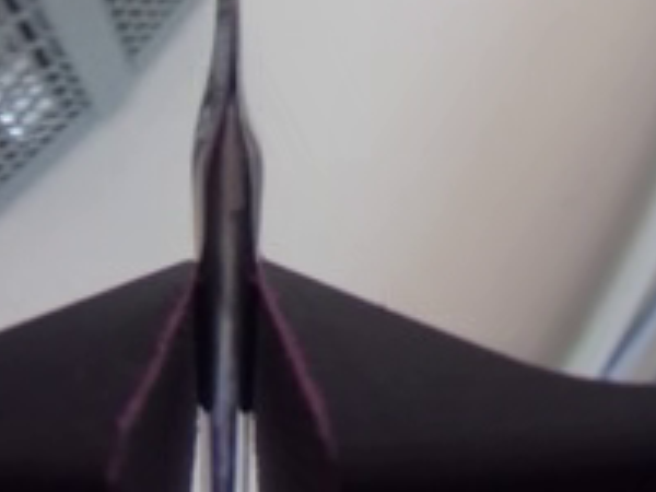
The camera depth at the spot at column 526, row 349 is 9.9 in.
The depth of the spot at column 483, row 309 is 10.1 in.
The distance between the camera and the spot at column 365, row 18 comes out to 11.8 in.
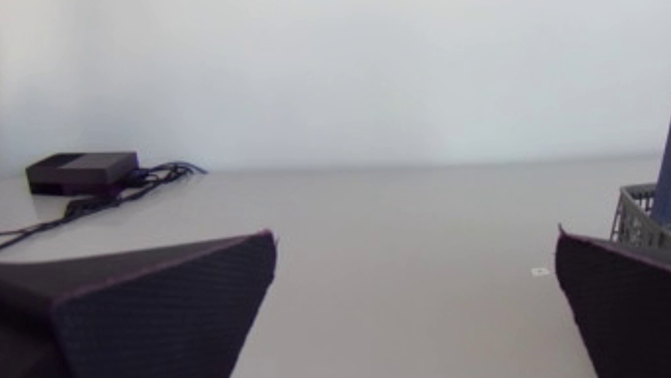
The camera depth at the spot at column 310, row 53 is 30.1 in.
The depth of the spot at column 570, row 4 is 26.1 in.
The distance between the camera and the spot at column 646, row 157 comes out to 28.2 in.
